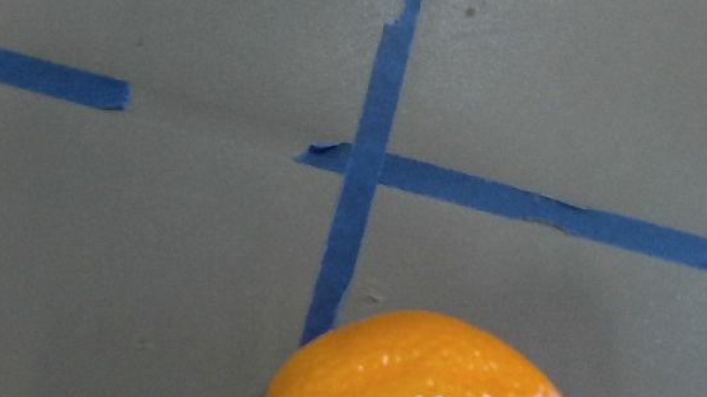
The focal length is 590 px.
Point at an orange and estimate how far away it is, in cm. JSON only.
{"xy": [401, 379], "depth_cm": 11.5}
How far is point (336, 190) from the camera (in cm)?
17.2
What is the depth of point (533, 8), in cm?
19.2
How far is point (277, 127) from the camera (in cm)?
17.4
